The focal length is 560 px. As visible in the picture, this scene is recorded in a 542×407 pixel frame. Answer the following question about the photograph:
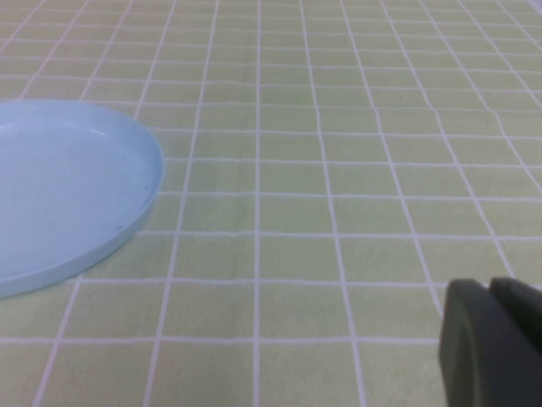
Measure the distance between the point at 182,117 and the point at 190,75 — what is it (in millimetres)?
76

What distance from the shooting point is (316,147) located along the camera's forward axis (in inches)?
17.39

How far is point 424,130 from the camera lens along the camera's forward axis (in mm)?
470

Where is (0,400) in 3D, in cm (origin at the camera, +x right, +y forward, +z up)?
(-12.4, 25.8, -9.1)

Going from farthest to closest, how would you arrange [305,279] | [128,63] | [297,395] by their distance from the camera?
1. [128,63]
2. [305,279]
3. [297,395]

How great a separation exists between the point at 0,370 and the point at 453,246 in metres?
0.267

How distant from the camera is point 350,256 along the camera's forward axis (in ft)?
1.133

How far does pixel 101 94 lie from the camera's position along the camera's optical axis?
0.485 m

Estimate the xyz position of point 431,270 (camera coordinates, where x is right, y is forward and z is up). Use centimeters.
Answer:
(9.7, 34.0, -4.1)

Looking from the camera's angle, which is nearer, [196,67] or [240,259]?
[240,259]

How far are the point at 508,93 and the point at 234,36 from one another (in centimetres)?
28.1

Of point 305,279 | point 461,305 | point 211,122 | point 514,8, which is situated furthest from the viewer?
point 514,8

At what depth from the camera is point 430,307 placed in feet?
1.037

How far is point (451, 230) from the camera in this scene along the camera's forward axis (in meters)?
0.370

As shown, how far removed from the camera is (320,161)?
16.81 inches

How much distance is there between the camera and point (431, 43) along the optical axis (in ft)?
2.020

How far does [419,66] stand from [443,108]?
8.8 centimetres

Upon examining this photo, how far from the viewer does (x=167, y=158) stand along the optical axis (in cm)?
41.8

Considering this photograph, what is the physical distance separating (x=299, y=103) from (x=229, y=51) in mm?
120

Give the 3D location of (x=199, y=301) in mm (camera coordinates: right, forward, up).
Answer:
(-40, 311, -54)

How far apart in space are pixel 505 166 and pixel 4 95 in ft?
1.338

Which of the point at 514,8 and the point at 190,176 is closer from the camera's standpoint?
the point at 190,176

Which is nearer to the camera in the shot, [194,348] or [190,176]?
[194,348]
